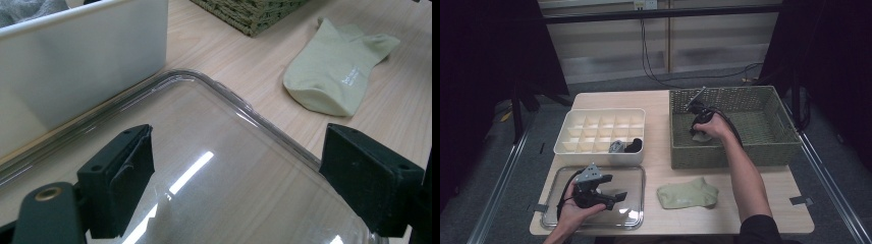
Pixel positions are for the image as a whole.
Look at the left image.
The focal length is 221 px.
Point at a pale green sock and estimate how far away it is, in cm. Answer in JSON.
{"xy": [337, 68], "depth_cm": 24.0}
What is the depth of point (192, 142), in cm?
16.2
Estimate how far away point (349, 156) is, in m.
0.078
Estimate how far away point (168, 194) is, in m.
0.138
